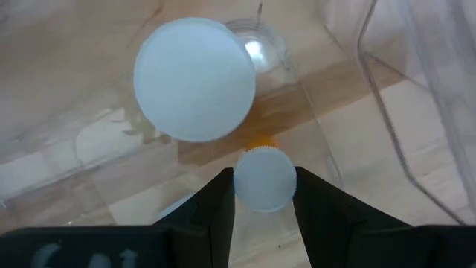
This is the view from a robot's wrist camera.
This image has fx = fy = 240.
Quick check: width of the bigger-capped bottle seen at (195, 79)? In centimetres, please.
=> 4.5 cm
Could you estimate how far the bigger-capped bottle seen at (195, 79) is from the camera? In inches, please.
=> 3.4 in
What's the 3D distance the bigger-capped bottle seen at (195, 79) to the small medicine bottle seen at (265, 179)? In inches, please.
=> 1.9 in
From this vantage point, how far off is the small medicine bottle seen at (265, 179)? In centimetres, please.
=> 10.0 cm
